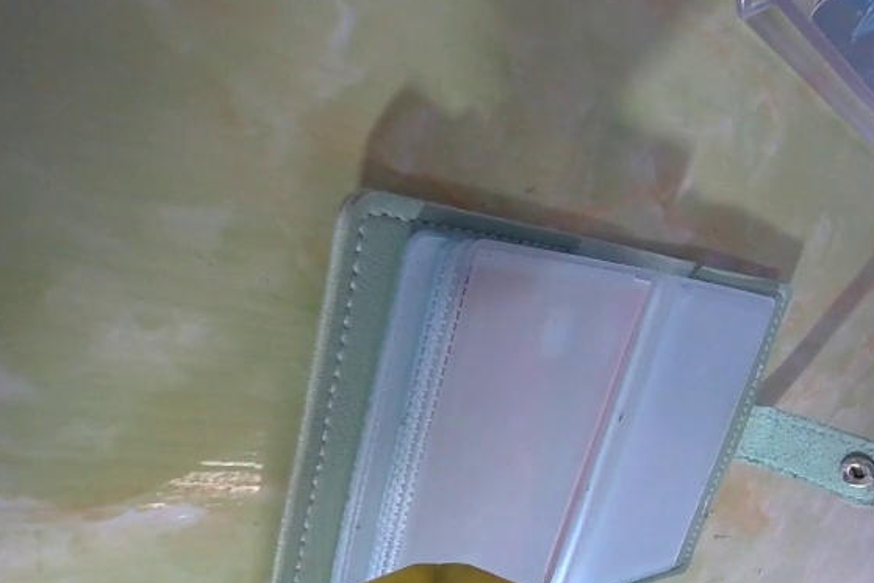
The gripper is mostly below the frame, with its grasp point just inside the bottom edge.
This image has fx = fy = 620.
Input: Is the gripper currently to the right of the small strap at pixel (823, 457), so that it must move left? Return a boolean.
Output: False
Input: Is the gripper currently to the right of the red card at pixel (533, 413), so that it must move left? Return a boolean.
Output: False
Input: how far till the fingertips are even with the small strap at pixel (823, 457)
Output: 3.8 in.
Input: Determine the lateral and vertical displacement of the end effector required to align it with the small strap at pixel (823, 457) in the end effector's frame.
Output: 5.0 in to the right, 2.1 in down.
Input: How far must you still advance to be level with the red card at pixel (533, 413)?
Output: 1.6 in.
